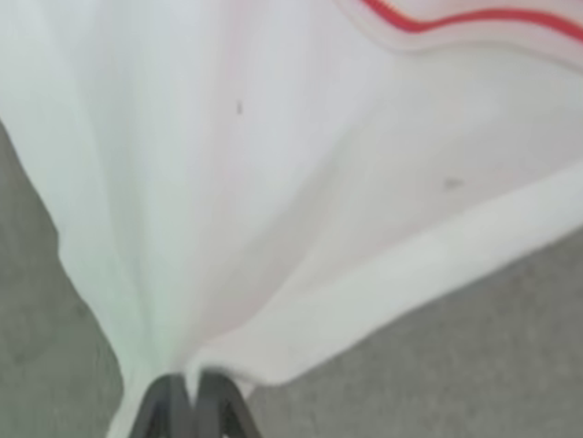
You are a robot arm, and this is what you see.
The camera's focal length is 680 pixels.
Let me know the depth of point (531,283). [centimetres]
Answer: 19.0 centimetres
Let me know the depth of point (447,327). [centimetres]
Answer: 18.4 centimetres
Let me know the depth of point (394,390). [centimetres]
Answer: 18.0 centimetres
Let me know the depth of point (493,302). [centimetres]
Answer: 18.8 centimetres
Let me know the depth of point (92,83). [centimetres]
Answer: 15.7 centimetres
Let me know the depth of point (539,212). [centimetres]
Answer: 18.5 centimetres
